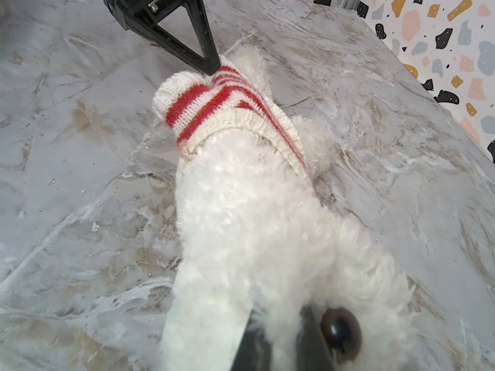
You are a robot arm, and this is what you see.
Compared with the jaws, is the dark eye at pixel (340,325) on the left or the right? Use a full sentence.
Horizontally, the dark eye at pixel (340,325) is offset from the gripper to the right.
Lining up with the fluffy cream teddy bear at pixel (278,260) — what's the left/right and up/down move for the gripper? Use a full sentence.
Pointing the fingers straight at the fluffy cream teddy bear at pixel (278,260) calls for a shift of 0 millimeters left and 9 millimeters up.
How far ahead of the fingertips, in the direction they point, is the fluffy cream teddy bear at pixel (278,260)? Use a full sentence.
The approach depth from the fingertips to the fluffy cream teddy bear at pixel (278,260) is about 11 millimeters.
